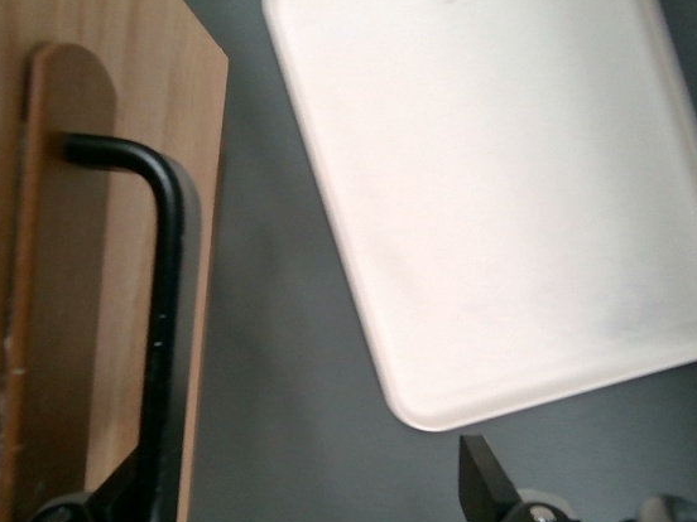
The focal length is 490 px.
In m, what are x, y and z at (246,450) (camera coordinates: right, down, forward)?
(-0.084, 0.157, 0.395)

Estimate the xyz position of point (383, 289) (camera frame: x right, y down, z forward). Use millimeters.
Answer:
(27, 23, 384)

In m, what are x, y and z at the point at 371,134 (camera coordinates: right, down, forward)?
(0.018, -0.099, 0.386)

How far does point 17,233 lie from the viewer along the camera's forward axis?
108mm

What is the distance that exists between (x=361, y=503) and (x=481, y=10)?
1.309 ft

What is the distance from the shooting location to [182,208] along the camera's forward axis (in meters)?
0.11

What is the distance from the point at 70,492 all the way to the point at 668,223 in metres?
0.40

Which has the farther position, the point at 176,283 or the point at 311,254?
the point at 311,254

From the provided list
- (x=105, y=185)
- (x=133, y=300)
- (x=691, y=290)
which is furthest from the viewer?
(x=691, y=290)

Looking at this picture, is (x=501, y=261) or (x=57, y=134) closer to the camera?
(x=57, y=134)

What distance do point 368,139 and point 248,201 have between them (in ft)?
0.35

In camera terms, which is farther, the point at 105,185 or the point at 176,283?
the point at 105,185

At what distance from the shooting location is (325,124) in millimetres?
389

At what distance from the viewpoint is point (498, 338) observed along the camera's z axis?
0.38 metres

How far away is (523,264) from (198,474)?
1.034 feet

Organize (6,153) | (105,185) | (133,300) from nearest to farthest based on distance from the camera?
(6,153) → (105,185) → (133,300)

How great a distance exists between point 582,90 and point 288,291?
0.897 ft

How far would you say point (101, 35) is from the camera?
136 millimetres

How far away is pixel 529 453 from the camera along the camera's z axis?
372 mm

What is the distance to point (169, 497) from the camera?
0.356 ft

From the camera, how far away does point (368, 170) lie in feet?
1.26

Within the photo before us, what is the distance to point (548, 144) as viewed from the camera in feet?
1.22

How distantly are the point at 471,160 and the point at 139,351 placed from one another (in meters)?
0.29
